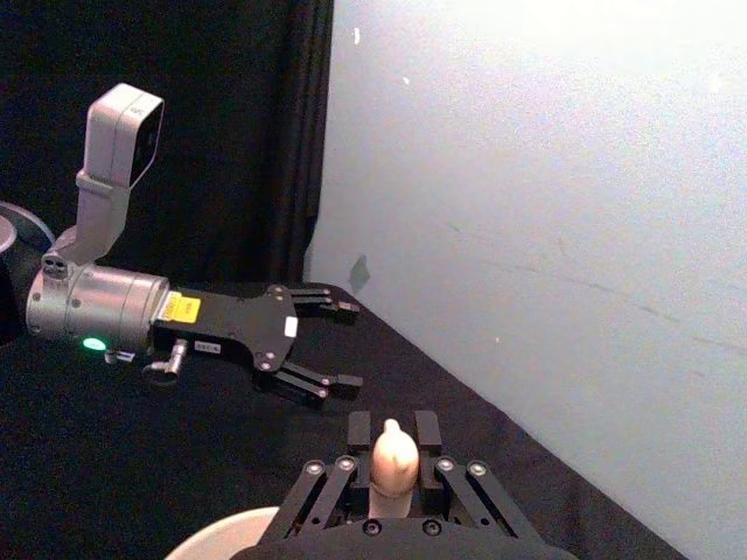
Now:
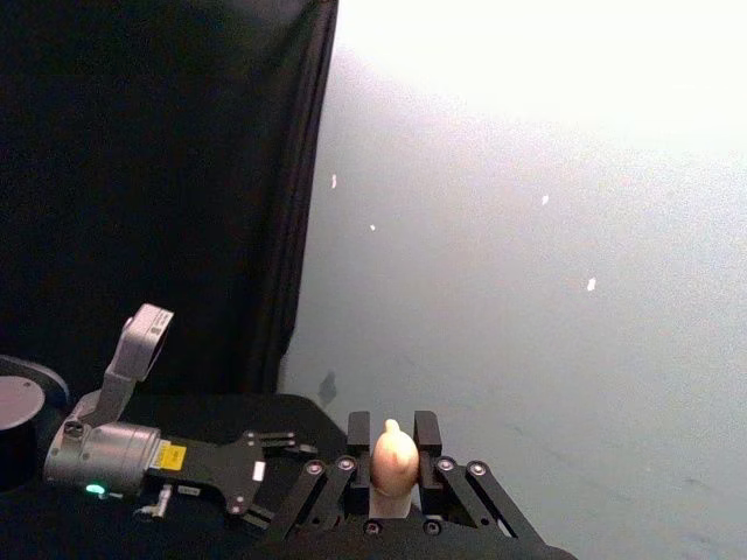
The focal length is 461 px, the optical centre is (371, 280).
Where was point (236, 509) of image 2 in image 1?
[266, 365]
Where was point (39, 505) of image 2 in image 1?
[51, 379]
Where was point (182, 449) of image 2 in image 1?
[196, 301]
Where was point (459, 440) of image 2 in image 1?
[517, 307]
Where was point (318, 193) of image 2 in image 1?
[337, 53]
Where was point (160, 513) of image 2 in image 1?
[174, 369]
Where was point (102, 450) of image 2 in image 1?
[95, 297]
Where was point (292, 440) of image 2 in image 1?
[328, 297]
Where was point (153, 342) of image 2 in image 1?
[134, 125]
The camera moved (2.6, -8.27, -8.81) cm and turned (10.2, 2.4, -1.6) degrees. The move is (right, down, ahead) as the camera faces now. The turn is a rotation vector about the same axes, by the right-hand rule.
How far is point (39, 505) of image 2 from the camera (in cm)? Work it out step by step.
Match in image 1: (51, 379)
Lens distortion: small
With the camera's turn undone = (51, 379) rotated by (-10.2, -2.4, 1.6) degrees = (-2, 464)
Shift in x = -2 - 39 = -41 px
Pixels from centre = -2 - 371 = -373 px
Depth = (focal length * move right - pixels from centre * move ahead) / shift = (461 * 2.6 - (-373) * (-8.81)) / (-41) = (1198.6 - 3286.13) / (-41) = -2087.53 / (-41) = 50.9 cm
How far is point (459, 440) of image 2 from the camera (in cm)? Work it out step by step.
Match in image 1: (517, 307)
Lens distortion: small
With the camera's turn undone = (517, 307) rotated by (-10.2, -2.4, 1.6) degrees = (498, 394)
Shift in y = 394 - 440 = -46 px
Pixels from centre = 394 - 280 = 114 px
Depth = (focal length * move down - pixels from centre * move ahead) / shift = (461 * (-8.27) - 114 * (-8.81)) / (-46) = (-3812.47 - (-1004.34)) / (-46) = -2808.13 / (-46) = 61.0 cm
